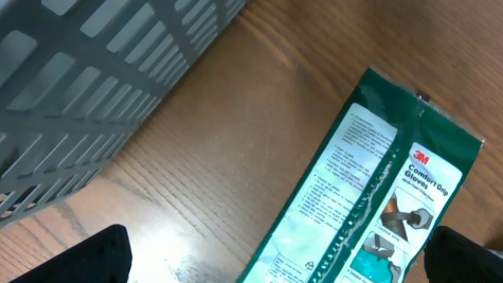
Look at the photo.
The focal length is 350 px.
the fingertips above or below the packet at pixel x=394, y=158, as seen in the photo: below
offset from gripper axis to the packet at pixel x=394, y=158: right: 11.5 centimetres, down: 10.3 centimetres
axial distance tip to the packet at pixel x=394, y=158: 21.2 centimetres
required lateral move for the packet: right
